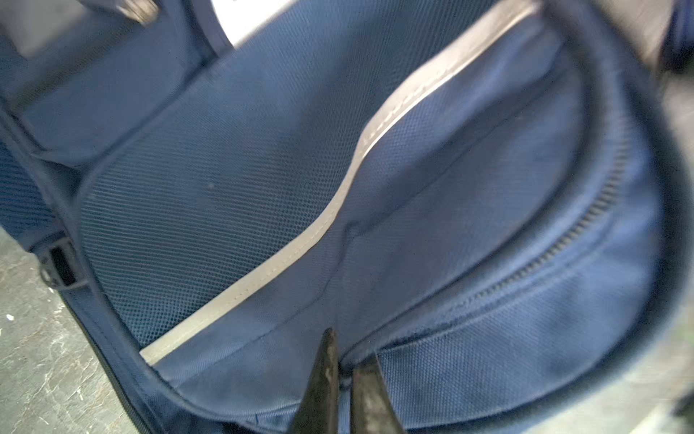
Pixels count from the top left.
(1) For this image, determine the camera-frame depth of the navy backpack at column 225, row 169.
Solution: Maybe 11.8 cm.
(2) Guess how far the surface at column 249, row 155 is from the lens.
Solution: Approximately 11.6 cm.
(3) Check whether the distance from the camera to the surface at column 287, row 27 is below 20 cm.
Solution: yes
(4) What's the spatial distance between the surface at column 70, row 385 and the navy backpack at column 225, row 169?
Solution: I get 23.3 cm.
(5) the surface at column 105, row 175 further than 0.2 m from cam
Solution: no
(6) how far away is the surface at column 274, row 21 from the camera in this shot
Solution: Somewhere near 10.9 cm.
